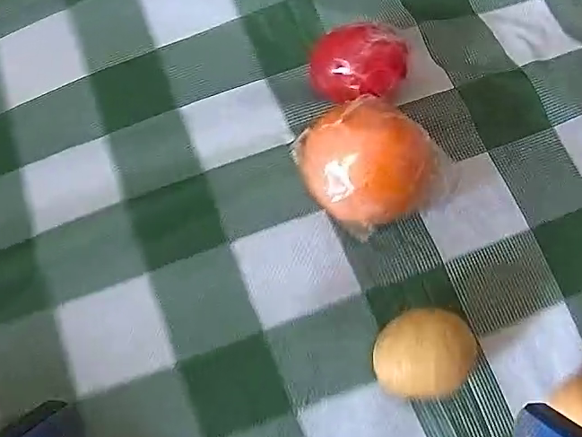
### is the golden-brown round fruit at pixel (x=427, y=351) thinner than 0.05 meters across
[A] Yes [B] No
A

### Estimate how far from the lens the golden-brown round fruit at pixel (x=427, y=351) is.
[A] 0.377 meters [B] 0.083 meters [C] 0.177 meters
C

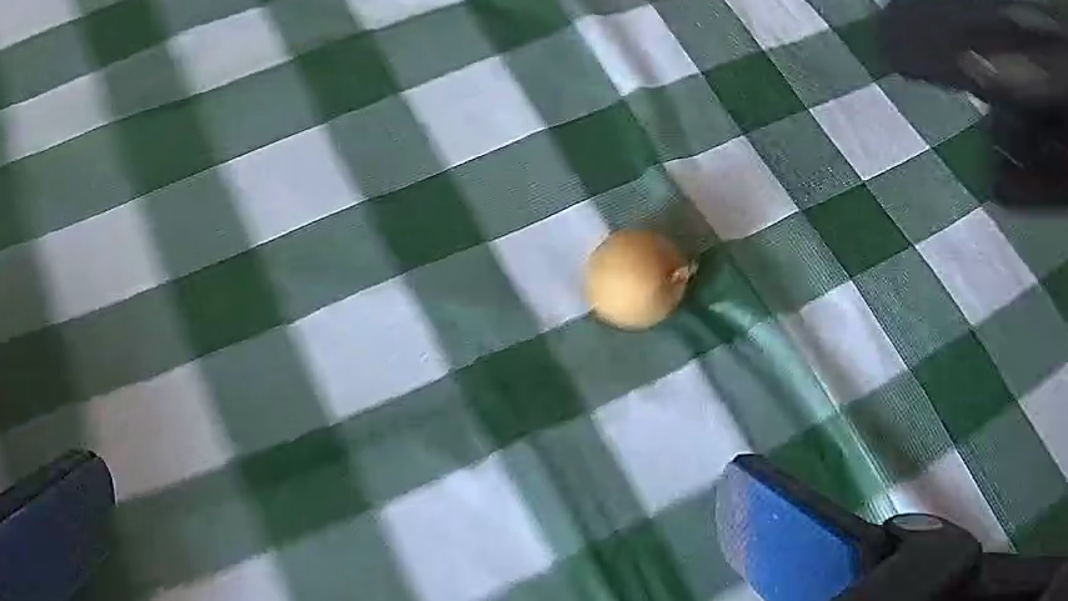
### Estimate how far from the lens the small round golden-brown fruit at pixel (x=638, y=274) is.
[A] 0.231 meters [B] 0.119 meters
A

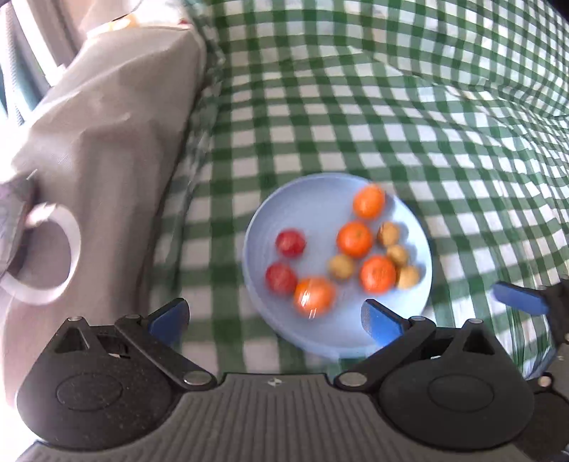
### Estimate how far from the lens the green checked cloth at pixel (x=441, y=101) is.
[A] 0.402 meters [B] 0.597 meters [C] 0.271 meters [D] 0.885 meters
A

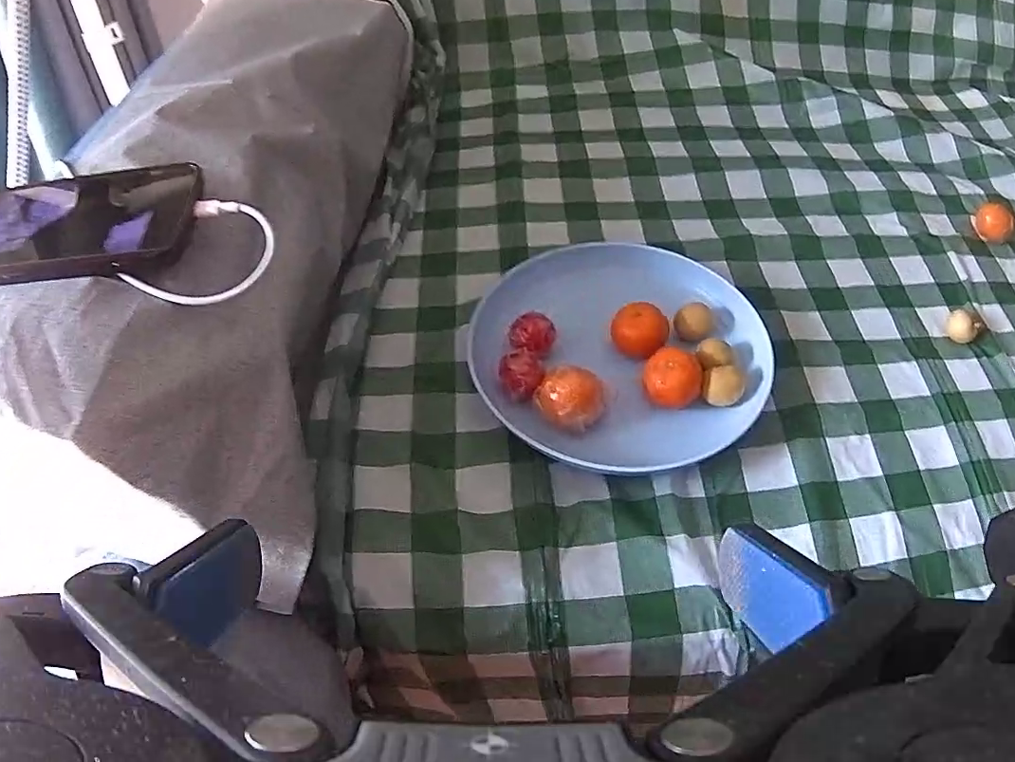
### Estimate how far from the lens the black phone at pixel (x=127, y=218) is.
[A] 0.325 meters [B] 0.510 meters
A

